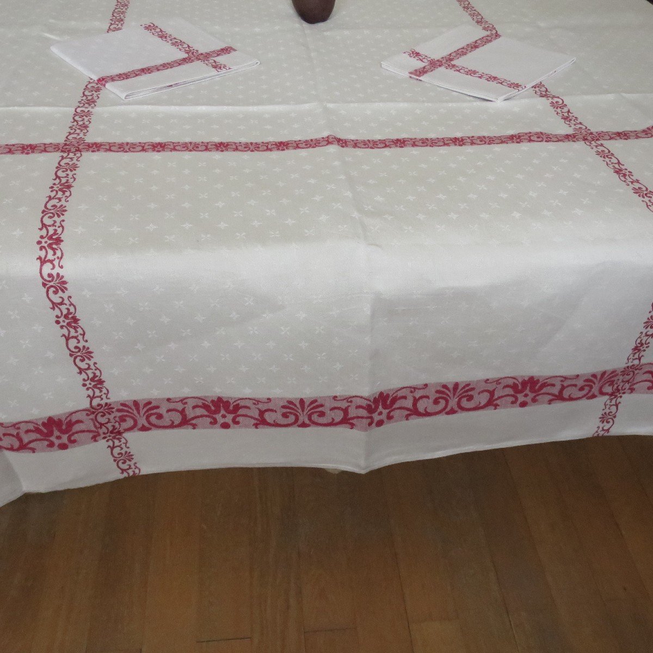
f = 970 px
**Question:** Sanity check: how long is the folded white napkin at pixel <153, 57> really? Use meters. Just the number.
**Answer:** 0.28

